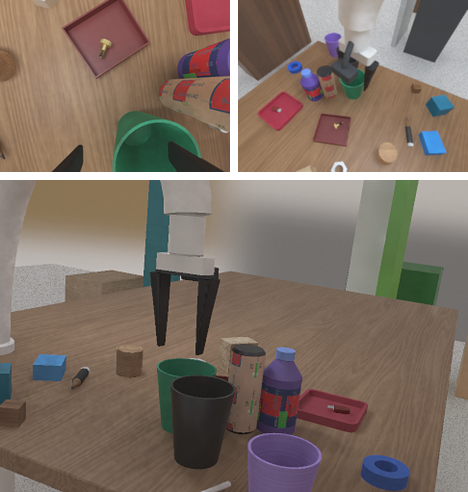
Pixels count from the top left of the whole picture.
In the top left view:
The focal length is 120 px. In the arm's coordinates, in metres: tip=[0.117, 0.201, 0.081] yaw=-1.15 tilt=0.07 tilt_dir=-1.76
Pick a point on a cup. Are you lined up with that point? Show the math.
Cup: at (148, 143)
Where the gripper would land: (122, 140)
Gap right in the image ≈ 0.055 m
Gap up in the image ≈ -0.046 m
Image right, in the arm's axes = (cos(yaw), sin(yaw)) = (cos(-1.15), sin(-1.15)) = (0.408, -0.913)
Image up, in the arm's axes = (-sin(yaw), cos(yaw)) = (0.913, 0.408)
Move = gap right * image right + gap up * image up = 0.055 * (0.408, -0.913) + (-0.046) * (0.913, 0.408) = (-0.020, -0.069) m
New position = tip + move = (0.117, 0.201) + (-0.020, -0.069) = (0.097, 0.132) m
Length of the move = sqrt((-0.020)^2 + (-0.069)^2) = 0.072 m
Lined up (within 0.02 m)? 0.072 >= 0.02, so no
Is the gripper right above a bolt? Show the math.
Bolt: at (105, 45)
Where the gripper would land: (122, 140)
Gap right in the image ≈ -0.013 m
Gap up in the image ≈ 0.120 m
Image right, in the arm's axes = (cos(yaw), sin(yaw)) = (cos(-1.15), sin(-1.15)) = (0.408, -0.913)
Image up, in the arm's axes = (-sin(yaw), cos(yaw)) = (0.913, 0.408)
Move = gap right * image right + gap up * image up = -0.013 * (0.408, -0.913) + 0.120 * (0.913, 0.408) = (0.104, 0.061) m
New position = tip + move = (0.117, 0.201) + (0.104, 0.061) = (0.221, 0.262) m
Length of the move = sqrt(0.104^2 + 0.061^2) = 0.121 m
Lined up (within 0.02 m)? 0.121 >= 0.02, so no
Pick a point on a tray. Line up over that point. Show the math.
Tray: at (108, 27)
Where the gripper would land: (122, 140)
Gap right in the image ≈ -0.006 m
Gap up in the image ≈ 0.155 m
Image right, in the arm's axes = (cos(yaw), sin(yaw)) = (cos(-1.15), sin(-1.15)) = (0.408, -0.913)
Image up, in the arm's axes = (-sin(yaw), cos(yaw)) = (0.913, 0.408)
Move = gap right * image right + gap up * image up = -0.006 * (0.408, -0.913) + 0.155 * (0.913, 0.408) = (0.139, 0.069) m
New position = tip + move = (0.117, 0.201) + (0.139, 0.069) = (0.256, 0.270) m
Length of the move = sqrt(0.139^2 + 0.069^2) = 0.155 m
Lined up to begin with (within 0.02 m)? 0.155 >= 0.02, so no
